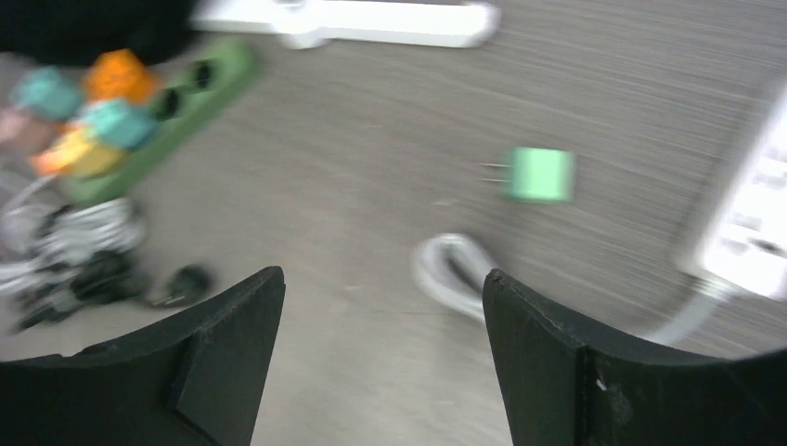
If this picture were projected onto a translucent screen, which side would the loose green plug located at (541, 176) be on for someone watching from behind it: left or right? Left
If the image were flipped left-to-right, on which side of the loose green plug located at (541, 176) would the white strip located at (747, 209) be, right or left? Left
